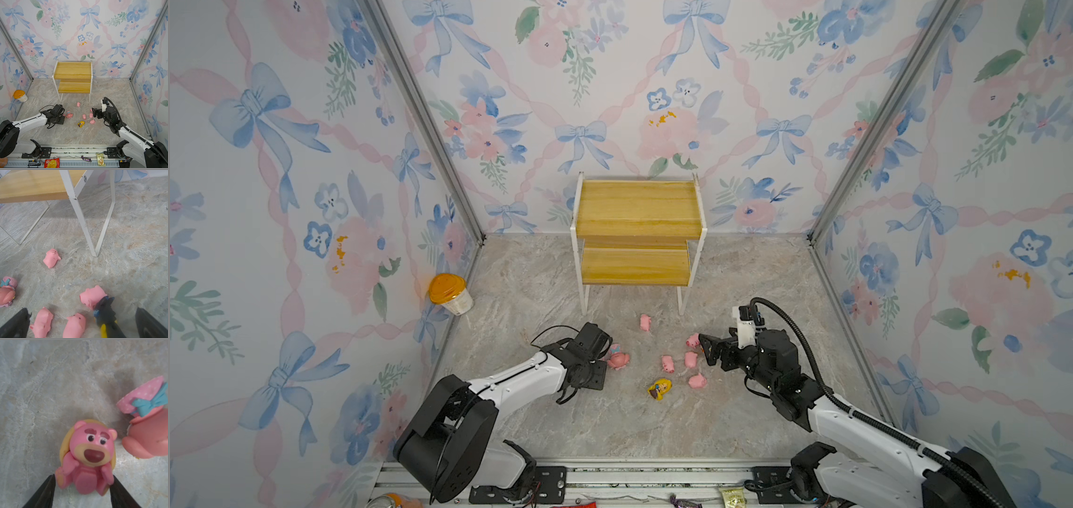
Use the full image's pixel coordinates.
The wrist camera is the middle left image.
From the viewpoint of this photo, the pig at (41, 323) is 20.2 centimetres away.
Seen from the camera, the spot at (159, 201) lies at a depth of 31.6 centimetres.
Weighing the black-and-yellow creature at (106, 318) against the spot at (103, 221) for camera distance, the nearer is the black-and-yellow creature at (106, 318).
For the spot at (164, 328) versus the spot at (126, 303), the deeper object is the spot at (126, 303).
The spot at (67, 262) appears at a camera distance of 29.3 centimetres.
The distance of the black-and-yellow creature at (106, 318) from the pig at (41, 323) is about 11.5 centimetres.
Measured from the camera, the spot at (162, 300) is 19.1 centimetres away.
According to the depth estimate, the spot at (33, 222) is 45.0 centimetres from the camera.
